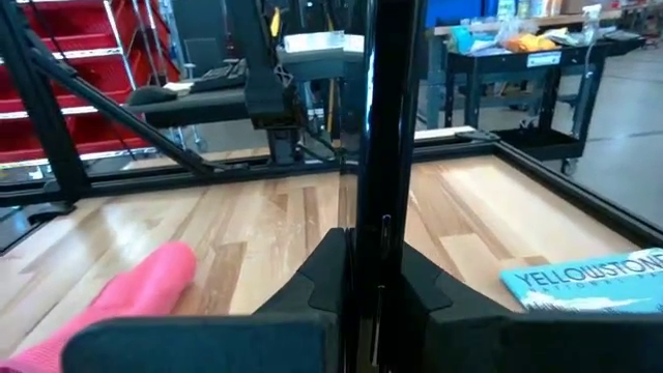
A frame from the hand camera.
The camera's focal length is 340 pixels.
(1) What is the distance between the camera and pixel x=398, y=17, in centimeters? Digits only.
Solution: 6.5
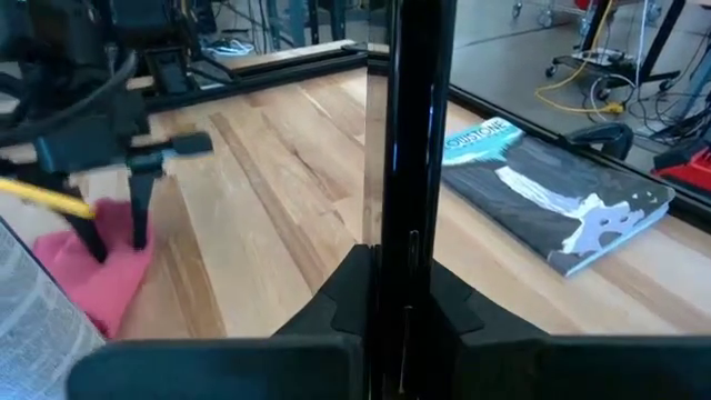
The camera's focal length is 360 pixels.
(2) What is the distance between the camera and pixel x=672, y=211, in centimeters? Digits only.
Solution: 35.6
